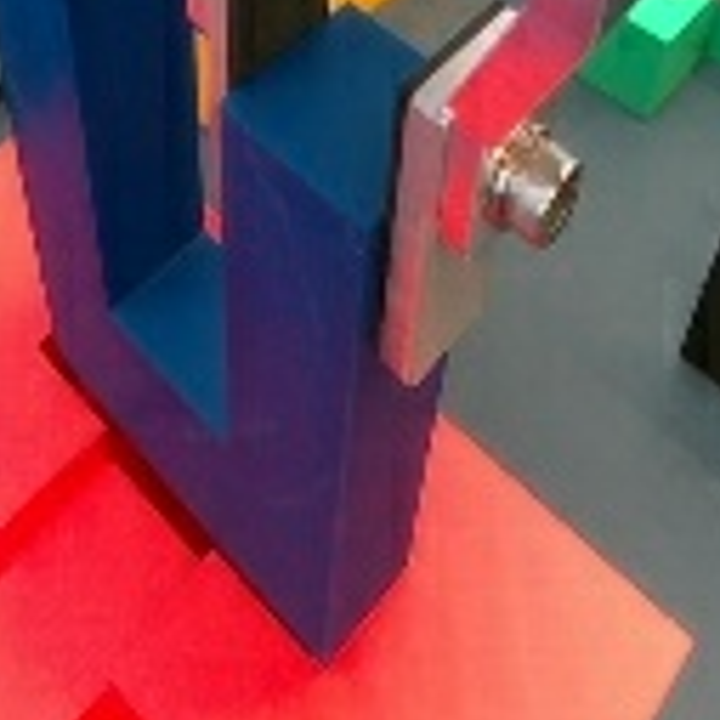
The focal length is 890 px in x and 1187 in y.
Camera-to-surface at [632, 717] range in m? -> 0.197 m.
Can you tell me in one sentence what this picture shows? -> A large blue U-shaped piece stands on a red surface, with a metal plate bearing a round silver fitting beside it and a grey floor behind.
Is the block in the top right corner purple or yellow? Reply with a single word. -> Green
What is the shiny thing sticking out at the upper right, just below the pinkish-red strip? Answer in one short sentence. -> It is a round, silver metal fitting that sticks out from a flat plate.
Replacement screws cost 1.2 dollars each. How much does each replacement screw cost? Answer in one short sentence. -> Each replacement screw costs 1.2 dollars.
